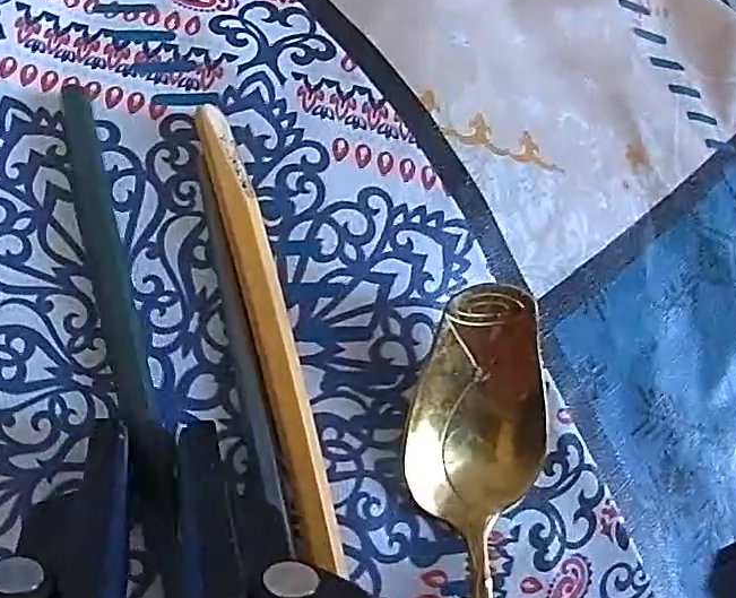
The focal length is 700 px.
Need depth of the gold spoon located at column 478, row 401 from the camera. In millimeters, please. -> 138 mm
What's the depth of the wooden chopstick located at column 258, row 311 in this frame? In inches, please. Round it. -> 5 in
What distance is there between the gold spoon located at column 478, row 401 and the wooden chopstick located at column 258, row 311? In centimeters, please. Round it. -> 5 cm
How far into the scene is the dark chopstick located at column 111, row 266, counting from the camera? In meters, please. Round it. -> 0.13 m
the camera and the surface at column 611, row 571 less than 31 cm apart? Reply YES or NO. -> YES
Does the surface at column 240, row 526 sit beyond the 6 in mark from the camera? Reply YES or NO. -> NO
